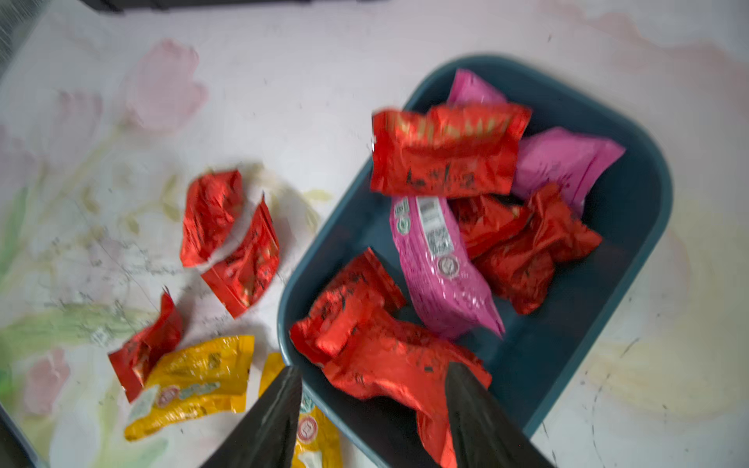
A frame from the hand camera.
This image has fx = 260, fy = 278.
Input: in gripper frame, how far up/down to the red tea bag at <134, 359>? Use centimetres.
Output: 11.0 down
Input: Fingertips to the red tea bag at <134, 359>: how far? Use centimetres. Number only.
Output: 25.5
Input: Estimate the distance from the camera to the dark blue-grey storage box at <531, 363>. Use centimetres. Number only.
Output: 17.2
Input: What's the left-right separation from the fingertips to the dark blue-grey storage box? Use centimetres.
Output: 10.5 right
